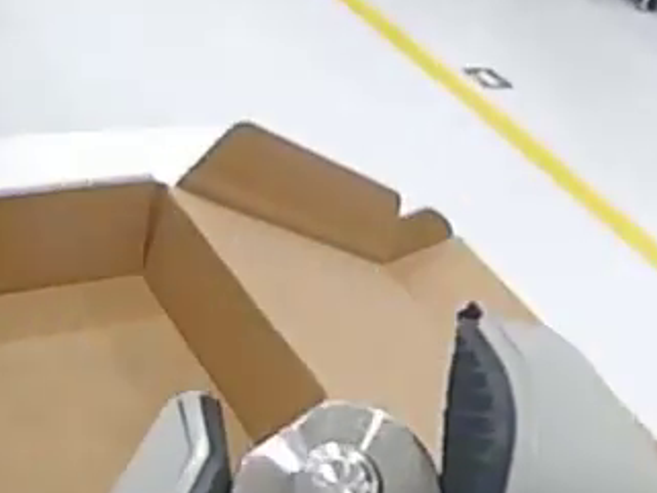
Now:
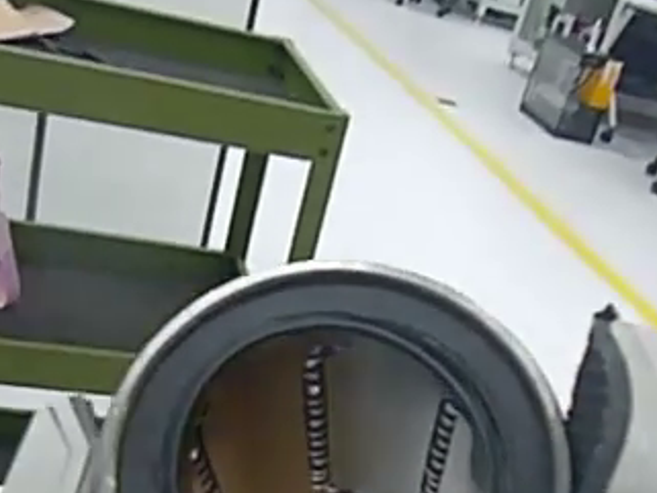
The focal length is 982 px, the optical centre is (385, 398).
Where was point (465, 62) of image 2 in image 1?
out of view
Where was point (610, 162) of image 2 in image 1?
out of view
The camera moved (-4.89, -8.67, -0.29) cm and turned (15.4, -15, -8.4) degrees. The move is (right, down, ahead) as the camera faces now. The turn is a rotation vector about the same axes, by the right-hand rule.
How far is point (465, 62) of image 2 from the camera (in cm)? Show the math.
Match in image 1: out of view, so can't triangulate
Depth by eye ≈ 483.8 cm
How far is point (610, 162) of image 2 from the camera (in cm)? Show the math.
Match in image 1: out of view, so can't triangulate
Depth by eye ≈ 395.3 cm
